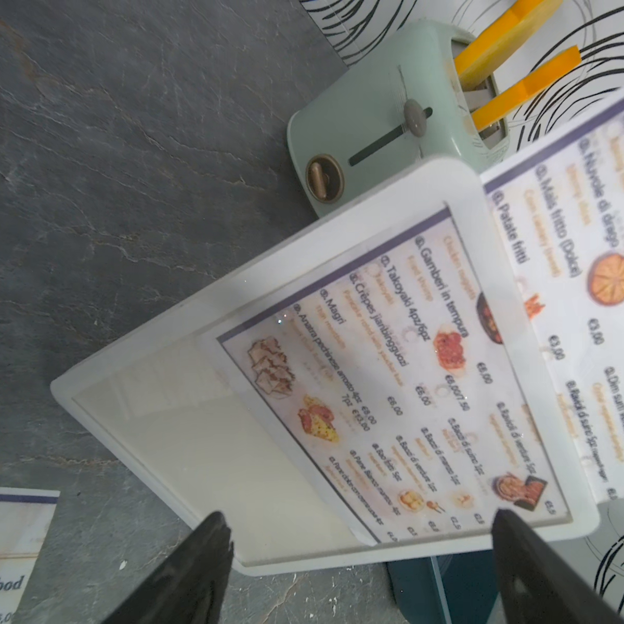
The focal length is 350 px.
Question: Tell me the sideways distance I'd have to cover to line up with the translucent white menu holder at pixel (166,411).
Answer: left 8.9cm

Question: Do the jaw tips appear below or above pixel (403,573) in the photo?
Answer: above

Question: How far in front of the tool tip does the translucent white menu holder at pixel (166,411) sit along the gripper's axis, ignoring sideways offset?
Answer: 6.2cm

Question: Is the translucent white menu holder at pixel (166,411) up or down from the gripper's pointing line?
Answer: down

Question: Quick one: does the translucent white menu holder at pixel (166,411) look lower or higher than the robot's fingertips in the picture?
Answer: higher

